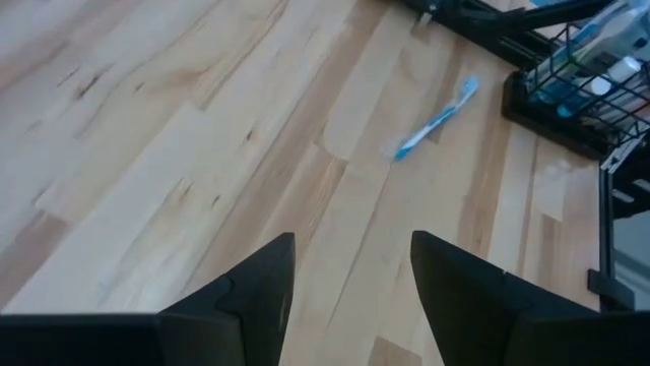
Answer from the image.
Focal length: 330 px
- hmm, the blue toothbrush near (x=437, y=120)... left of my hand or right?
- The side of the gripper that the blue toothbrush near (x=437, y=120) is on is the right.
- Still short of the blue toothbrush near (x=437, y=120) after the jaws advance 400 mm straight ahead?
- No.
